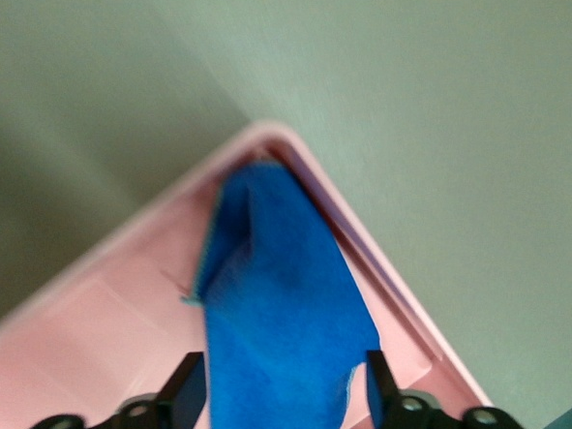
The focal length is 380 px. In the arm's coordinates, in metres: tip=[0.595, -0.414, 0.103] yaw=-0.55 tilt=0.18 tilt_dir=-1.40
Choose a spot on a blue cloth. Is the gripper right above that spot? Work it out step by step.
Blue cloth: at (290, 326)
Spot straight below the gripper: (278, 295)
Offset right in the image: about 0.007 m
Offset up in the image: about -0.021 m
Image right, in the arm's axes = (cos(yaw), sin(yaw)) = (cos(-0.55), sin(-0.55)) = (0.853, -0.523)
Image up, in the arm's axes = (-sin(yaw), cos(yaw)) = (0.523, 0.853)
Move = offset right * image right + offset up * image up = 0.007 * (0.853, -0.523) + (-0.021) * (0.523, 0.853) = (-0.005, -0.022) m
Target = tip + move = (0.595, -0.414) + (-0.005, -0.022) = (0.590, -0.436) m
Length of the move = sqrt((-0.005)^2 + (-0.022)^2) = 0.023 m
Lined up (within 0.02 m)? 0.023 >= 0.02, so no
